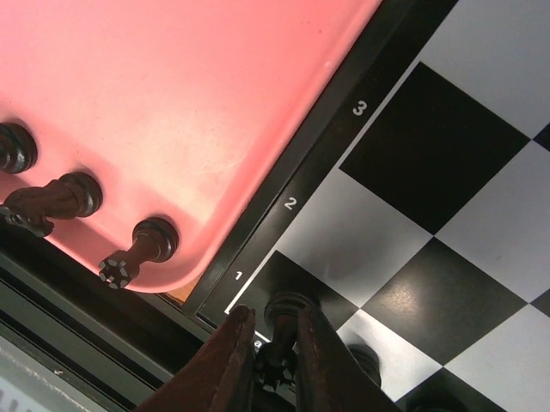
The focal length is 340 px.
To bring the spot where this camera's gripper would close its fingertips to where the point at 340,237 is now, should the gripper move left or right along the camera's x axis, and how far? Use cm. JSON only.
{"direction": "right", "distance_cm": 1.8}

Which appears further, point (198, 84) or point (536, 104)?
point (198, 84)

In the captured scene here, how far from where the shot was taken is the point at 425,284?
95mm

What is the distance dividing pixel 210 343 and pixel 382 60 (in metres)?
0.074

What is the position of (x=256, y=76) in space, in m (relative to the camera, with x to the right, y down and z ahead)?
(-0.006, -0.038, 0.099)

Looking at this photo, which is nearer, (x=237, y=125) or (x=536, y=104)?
(x=536, y=104)

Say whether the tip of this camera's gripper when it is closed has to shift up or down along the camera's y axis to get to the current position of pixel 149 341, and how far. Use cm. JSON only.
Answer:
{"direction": "down", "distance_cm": 3.4}

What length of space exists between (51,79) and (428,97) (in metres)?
0.122

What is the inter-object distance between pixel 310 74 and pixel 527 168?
0.059m

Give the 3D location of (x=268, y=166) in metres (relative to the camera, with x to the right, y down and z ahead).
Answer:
(-0.002, -0.011, 0.096)

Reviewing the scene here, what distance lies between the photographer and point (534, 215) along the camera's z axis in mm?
82

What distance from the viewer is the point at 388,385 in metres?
0.111

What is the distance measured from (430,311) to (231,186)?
72mm

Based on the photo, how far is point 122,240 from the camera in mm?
134

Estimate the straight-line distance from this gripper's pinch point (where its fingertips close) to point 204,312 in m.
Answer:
0.036

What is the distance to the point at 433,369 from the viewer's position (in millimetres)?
104

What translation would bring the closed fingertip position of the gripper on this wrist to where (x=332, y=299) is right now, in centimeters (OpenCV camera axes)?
(1.7, -0.4, 0.9)

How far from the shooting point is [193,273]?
11.6 cm

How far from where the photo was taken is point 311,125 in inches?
3.50

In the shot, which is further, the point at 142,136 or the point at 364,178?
the point at 142,136

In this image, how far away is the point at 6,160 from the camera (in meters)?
0.122

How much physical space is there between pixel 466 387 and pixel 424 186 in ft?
0.220

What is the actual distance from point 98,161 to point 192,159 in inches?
1.53

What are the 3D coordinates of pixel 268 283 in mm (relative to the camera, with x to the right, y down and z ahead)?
(-2, 25, 108)

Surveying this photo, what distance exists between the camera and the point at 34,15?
0.360 feet
